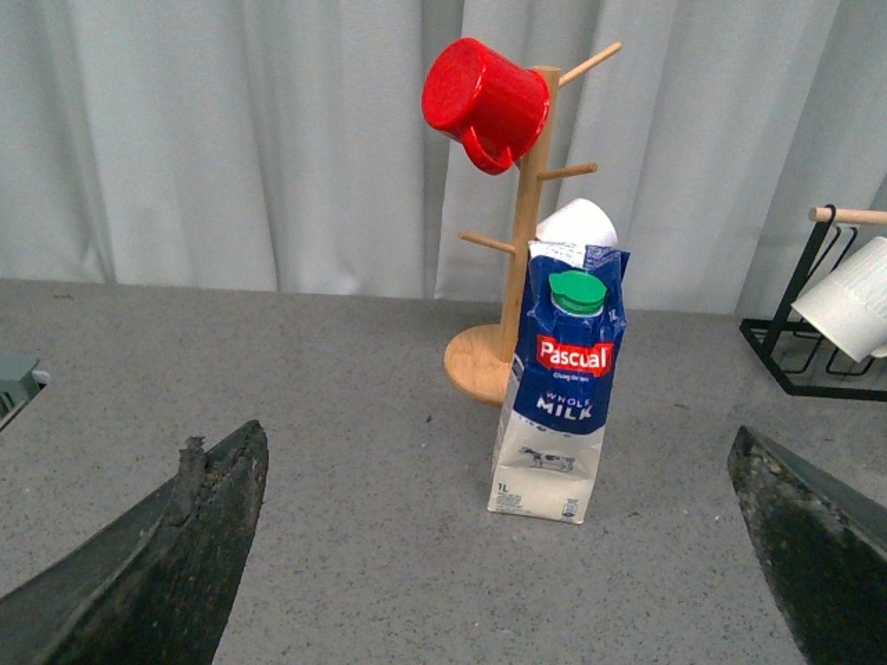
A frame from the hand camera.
What is the separation between the fingertips and the red mug at [487, 96] (inches)? Round it. 13 inches
